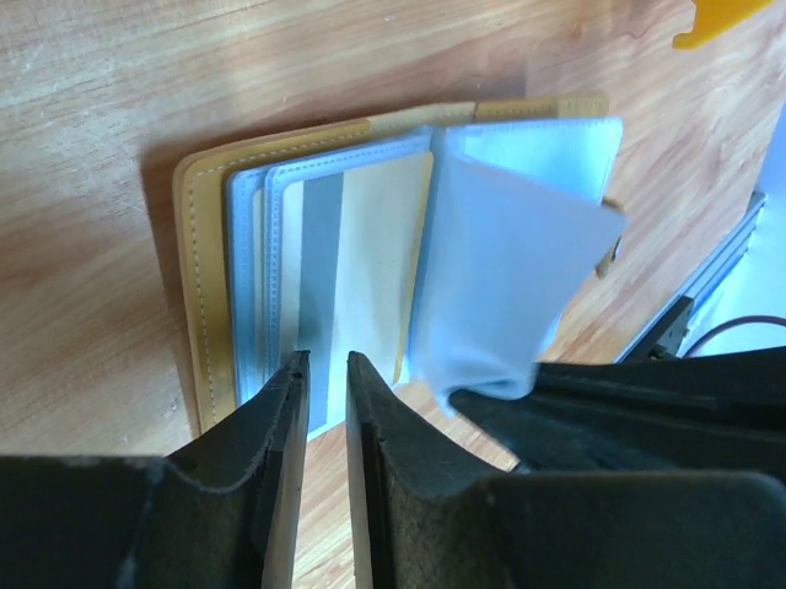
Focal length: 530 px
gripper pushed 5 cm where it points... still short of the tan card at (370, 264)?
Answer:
No
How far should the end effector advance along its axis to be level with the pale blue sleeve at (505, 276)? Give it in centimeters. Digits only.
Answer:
1.7
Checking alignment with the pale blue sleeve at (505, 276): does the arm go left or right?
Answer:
right
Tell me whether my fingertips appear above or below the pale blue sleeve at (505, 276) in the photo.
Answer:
Below
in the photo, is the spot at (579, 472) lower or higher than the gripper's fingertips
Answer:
Lower
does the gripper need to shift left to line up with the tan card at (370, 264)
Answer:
No
